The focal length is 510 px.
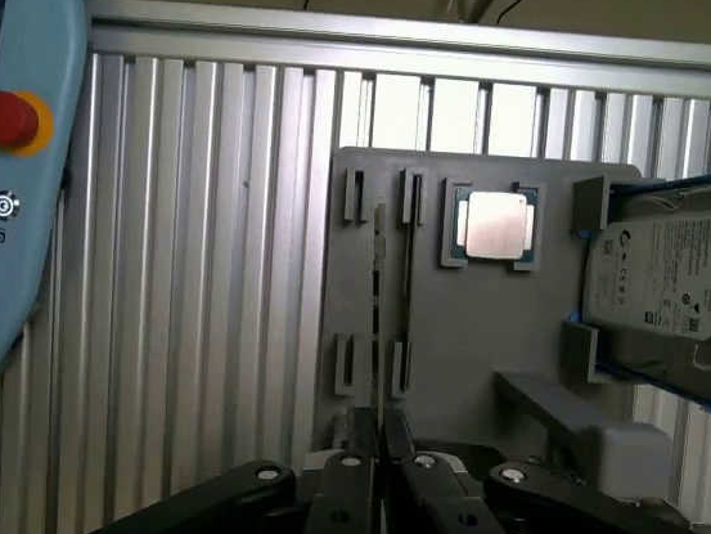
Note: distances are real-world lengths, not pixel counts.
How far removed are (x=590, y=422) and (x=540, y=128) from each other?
0.681ft

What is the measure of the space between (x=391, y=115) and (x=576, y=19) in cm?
111.4

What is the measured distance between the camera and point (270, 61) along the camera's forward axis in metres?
0.338

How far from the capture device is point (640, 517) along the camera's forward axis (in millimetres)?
86

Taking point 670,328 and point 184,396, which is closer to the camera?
point 670,328

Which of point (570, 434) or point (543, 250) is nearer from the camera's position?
point (570, 434)

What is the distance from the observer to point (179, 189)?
34.1cm

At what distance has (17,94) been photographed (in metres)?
0.282

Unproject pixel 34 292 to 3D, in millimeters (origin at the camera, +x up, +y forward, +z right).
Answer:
(-16, 298, -196)

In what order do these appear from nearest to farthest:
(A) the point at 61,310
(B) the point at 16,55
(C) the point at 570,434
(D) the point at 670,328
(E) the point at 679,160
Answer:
(C) the point at 570,434, (D) the point at 670,328, (B) the point at 16,55, (A) the point at 61,310, (E) the point at 679,160

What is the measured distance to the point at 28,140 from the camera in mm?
282

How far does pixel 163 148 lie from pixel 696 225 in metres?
0.310

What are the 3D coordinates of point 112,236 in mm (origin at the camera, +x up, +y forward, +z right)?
(21, 334, -164)

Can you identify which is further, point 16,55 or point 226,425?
point 226,425

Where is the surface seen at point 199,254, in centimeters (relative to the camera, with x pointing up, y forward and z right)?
(0.9, 33.8, -10.5)

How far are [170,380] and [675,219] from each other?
1.037 feet

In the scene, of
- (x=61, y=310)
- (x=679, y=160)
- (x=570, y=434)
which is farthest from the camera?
(x=679, y=160)

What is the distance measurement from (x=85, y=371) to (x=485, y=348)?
0.273m

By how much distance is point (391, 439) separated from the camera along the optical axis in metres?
0.126

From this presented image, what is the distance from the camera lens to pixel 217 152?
1.113 feet

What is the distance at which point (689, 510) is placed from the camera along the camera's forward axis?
36.8 cm

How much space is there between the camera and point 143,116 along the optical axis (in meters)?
0.334

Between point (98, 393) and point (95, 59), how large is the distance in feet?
0.735
